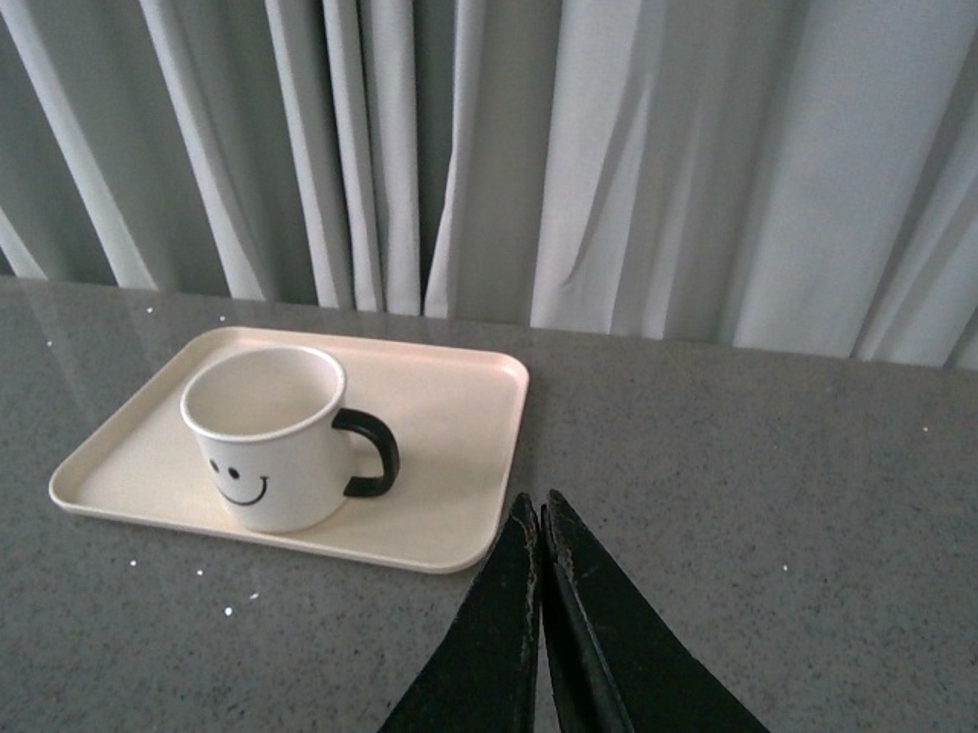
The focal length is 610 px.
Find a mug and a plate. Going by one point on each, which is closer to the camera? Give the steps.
Mug: pixel (269, 461), depth: about 34.0 cm
Plate: pixel (450, 403), depth: about 49.5 cm
Depths: 34.0 < 49.5
Closer: mug
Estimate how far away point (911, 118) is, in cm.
40.5
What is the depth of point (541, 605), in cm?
8.8
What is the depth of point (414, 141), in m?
0.509
